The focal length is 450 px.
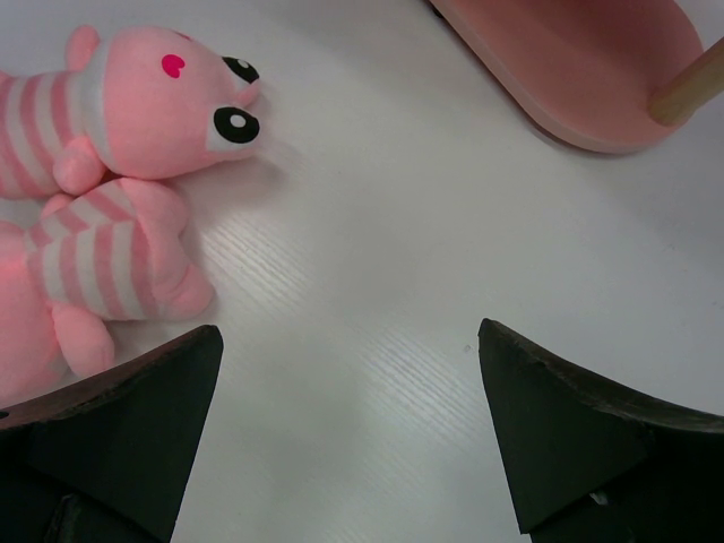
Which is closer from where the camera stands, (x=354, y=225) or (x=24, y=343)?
(x=24, y=343)

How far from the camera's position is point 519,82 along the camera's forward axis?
35.5 centimetres

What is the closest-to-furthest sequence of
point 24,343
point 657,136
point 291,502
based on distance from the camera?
1. point 24,343
2. point 291,502
3. point 657,136

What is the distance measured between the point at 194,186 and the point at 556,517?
1.056 feet

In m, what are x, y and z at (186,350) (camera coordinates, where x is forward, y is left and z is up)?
(0.119, 0.048, -0.020)

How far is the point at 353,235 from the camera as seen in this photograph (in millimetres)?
341

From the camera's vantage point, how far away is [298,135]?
0.36m

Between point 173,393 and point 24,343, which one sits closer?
point 173,393

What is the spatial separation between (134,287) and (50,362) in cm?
6.4

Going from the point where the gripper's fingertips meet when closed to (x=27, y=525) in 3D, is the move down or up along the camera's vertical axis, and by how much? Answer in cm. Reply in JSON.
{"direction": "down", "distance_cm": 1.9}

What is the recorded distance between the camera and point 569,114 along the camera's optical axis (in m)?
0.35

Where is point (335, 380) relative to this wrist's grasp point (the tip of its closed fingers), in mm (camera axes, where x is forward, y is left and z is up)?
(167, 15, -56)

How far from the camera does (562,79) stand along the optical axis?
35.9 cm

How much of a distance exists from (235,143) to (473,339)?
0.709 feet

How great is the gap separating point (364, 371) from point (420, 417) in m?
0.05

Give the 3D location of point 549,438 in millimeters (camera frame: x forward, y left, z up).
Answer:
(93, -39, -34)

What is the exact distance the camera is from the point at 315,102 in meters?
0.36

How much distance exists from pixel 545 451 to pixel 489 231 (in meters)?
0.28

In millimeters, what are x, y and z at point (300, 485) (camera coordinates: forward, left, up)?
(299, 43, -142)

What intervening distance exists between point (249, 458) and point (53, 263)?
0.17m

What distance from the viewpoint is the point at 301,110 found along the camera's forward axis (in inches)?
14.22

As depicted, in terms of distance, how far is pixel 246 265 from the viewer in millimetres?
329

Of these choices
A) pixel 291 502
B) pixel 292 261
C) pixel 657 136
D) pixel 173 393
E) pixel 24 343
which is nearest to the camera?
pixel 173 393

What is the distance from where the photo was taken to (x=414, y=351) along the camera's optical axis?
32.6 centimetres

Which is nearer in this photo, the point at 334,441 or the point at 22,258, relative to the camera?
the point at 22,258

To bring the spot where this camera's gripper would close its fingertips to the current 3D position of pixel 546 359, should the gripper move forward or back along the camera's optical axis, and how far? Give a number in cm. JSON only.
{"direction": "back", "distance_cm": 4.4}

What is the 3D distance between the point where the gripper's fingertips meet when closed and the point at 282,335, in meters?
0.18
